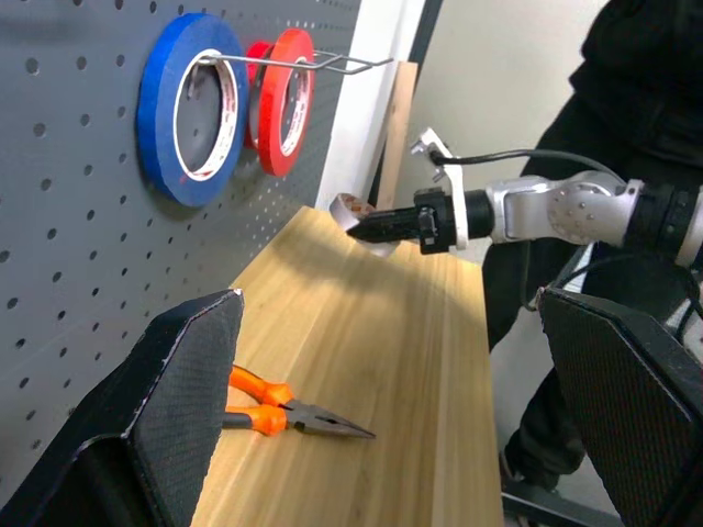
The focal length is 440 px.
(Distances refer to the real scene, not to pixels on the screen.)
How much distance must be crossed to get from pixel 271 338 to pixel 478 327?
24.1 centimetres

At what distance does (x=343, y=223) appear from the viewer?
0.460 metres

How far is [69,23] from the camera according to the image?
167 millimetres

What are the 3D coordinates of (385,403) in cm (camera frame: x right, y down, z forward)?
(3.0, 11.6, 36.8)

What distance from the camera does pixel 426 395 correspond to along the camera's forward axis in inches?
15.25

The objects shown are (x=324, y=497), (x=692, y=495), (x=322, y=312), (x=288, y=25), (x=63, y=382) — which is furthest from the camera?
(x=322, y=312)

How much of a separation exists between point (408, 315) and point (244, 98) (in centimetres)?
28.5

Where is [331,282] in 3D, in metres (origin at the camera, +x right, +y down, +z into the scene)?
(-0.021, 0.017, 0.501)

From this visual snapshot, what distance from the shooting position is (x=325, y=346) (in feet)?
1.346

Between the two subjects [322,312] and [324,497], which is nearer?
[324,497]

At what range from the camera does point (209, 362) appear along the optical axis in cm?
8.3

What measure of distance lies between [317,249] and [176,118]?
334mm

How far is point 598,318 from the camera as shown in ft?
0.261

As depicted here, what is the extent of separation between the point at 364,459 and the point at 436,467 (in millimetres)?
58

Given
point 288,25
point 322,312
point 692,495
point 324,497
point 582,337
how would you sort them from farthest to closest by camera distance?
point 322,312, point 288,25, point 324,497, point 582,337, point 692,495

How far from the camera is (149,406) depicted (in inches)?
2.42

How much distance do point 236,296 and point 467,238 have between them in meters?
0.362

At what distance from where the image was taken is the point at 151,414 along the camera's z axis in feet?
0.202

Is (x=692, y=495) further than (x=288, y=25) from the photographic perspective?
No

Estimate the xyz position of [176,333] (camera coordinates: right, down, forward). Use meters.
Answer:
(-0.029, 0.011, 0.072)

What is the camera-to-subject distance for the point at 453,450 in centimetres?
34.5

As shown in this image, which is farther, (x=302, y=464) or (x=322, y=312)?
(x=322, y=312)

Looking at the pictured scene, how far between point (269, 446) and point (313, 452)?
0.032 m
